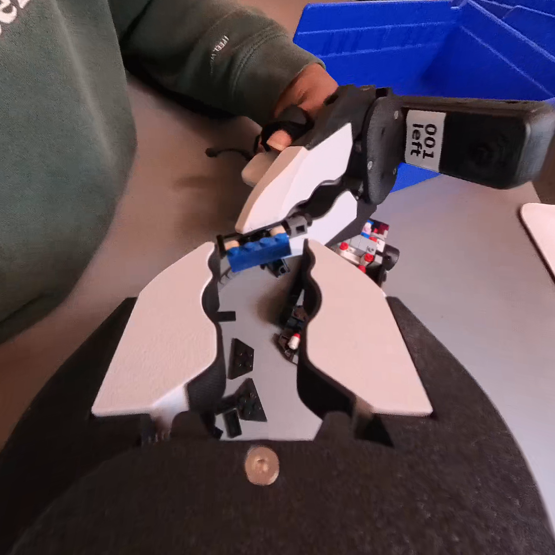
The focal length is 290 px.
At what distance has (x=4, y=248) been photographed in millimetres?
165

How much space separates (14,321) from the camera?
0.638ft

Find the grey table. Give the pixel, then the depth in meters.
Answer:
[271,378], 0.226 meters

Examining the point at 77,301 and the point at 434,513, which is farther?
the point at 77,301

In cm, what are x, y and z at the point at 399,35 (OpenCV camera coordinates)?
(16.6, -33.4, 38.8)

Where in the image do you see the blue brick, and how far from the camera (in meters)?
[255,255], 0.140 meters

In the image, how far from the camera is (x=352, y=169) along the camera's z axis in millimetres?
198

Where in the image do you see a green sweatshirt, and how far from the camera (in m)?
(11, 142), 0.153 m

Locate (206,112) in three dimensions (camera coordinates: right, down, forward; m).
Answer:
(-0.089, -0.206, 0.341)

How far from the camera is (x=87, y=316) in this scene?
21.4cm

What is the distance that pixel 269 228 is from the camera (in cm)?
15.1

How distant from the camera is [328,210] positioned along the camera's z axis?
17.9 centimetres

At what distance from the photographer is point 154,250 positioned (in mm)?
249

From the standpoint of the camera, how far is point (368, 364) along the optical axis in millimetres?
74

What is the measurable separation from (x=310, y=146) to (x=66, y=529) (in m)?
0.158

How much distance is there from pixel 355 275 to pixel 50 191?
20.4 cm

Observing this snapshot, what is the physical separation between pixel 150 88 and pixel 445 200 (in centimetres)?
39.0

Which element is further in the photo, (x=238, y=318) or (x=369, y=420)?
(x=238, y=318)

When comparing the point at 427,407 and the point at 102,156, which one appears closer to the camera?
the point at 427,407

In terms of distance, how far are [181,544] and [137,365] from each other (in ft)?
0.127
